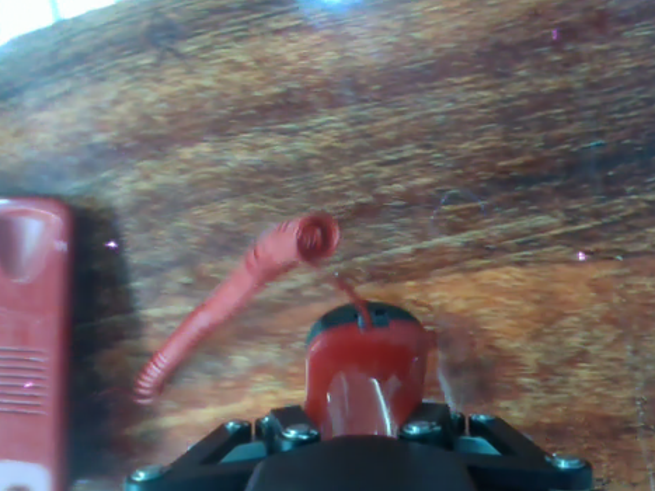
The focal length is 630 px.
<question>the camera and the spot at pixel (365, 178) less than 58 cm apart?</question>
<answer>Yes</answer>
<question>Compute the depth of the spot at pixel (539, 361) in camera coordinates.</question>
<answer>Approx. 35.0 cm</answer>
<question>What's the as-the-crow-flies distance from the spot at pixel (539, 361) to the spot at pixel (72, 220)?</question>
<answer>Approx. 27.6 cm</answer>
